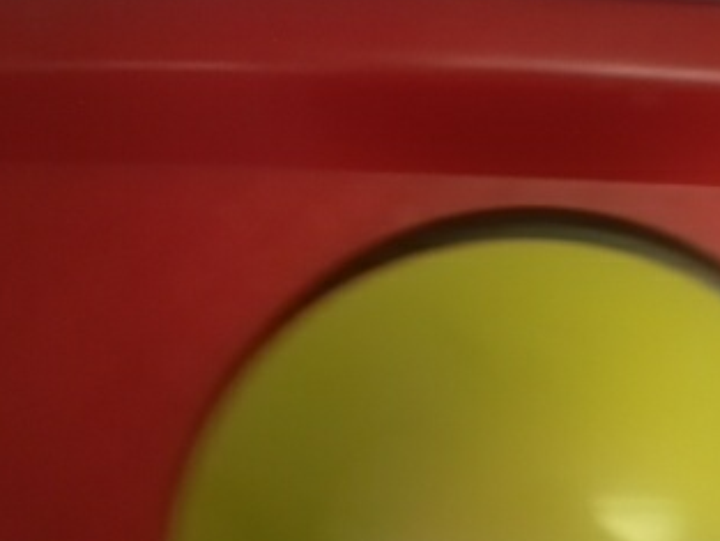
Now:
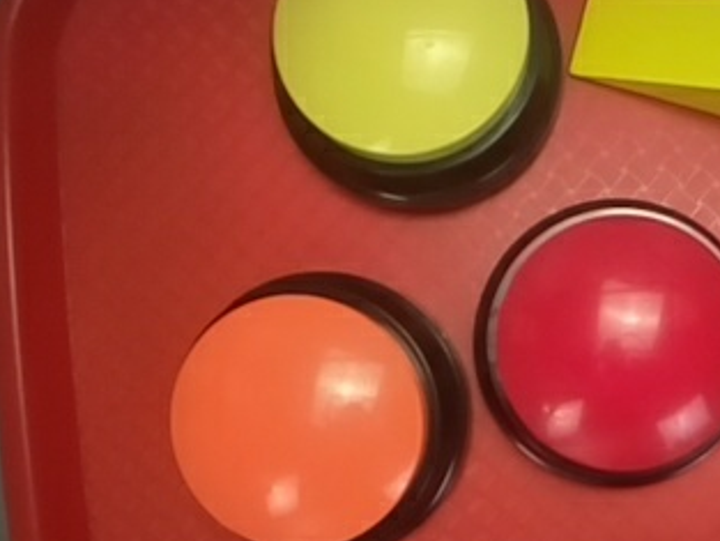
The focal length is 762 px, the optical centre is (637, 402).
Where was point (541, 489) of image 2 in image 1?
out of view
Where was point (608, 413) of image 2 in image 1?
out of view
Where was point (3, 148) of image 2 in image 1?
out of view
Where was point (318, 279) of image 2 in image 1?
out of view
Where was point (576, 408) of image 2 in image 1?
out of view
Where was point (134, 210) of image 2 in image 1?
out of view
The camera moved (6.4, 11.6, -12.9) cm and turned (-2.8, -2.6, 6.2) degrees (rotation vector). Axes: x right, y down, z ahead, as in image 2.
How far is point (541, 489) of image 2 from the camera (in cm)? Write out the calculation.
Match in image 1: out of view, so can't triangulate
Depth by eye: about 24.2 cm
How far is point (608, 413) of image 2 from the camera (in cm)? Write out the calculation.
Match in image 1: out of view, so can't triangulate
Depth by eye: about 20.9 cm
